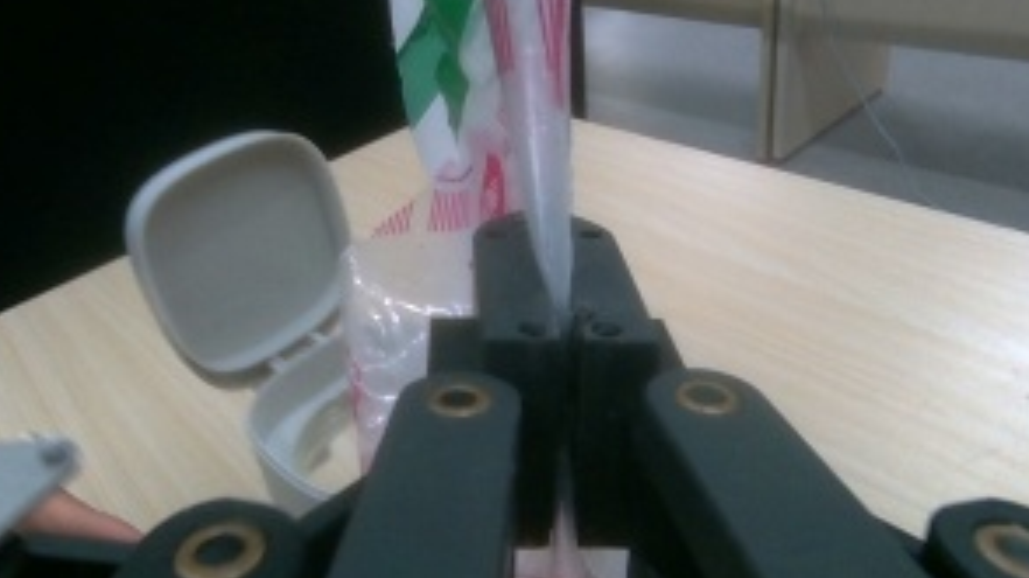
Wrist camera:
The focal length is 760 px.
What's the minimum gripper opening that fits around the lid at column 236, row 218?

7.5 cm

